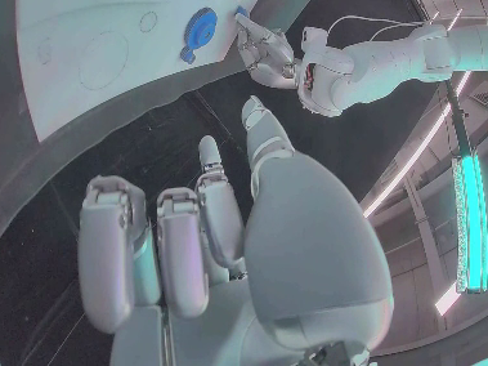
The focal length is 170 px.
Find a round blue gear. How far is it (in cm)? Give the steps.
Position in the image: (200, 30)
Endpoints: (189, 48), (211, 10)
Span in pixels = √((211 - 189)² + (48 - 10)²) = 44 px
True span ≈ 5.9 cm
Distance = focal length · true span / span in pixels = 170 · 5.9 / 44 = 22.8 cm
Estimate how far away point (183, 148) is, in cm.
75.7
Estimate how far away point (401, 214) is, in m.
2.159
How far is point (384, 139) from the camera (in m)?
1.051
